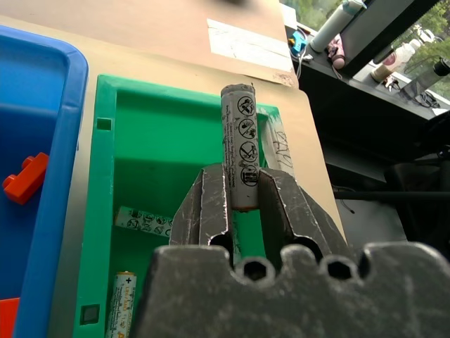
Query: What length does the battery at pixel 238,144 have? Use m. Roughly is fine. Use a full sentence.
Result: A ruler laid along the battery at pixel 238,144 would read about 0.05 metres.
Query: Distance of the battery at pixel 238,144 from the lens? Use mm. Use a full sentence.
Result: The estimated depth of the battery at pixel 238,144 from the camera is 105 millimetres.
